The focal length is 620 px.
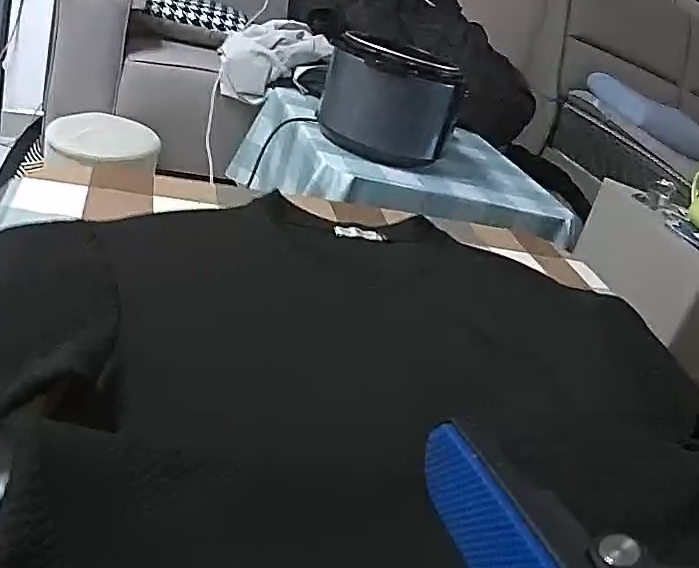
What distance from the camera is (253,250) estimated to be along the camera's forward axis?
2.352 feet

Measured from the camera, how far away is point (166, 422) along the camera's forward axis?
44.5 cm

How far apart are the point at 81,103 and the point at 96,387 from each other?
175.6cm

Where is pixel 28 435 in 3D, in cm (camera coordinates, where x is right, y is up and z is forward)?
(-20.0, -10.2, 34.6)

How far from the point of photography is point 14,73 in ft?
6.627

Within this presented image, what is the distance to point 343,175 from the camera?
1.485m

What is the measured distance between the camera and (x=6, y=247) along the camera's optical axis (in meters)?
0.526

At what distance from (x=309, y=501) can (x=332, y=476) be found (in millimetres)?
41

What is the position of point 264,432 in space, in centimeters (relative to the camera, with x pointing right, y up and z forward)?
(-6.4, -11.7, 47.5)

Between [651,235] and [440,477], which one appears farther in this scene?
[651,235]

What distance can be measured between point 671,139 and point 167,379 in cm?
344.5

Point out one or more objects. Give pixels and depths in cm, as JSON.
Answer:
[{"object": "table", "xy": [75, 202], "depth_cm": 68.8}]

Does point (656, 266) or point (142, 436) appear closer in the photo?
point (142, 436)

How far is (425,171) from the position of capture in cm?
168.8

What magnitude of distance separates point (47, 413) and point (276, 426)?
18.3cm

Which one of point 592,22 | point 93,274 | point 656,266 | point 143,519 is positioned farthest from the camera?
point 592,22

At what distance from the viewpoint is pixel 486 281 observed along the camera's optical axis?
0.858 meters

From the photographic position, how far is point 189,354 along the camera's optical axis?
0.527m
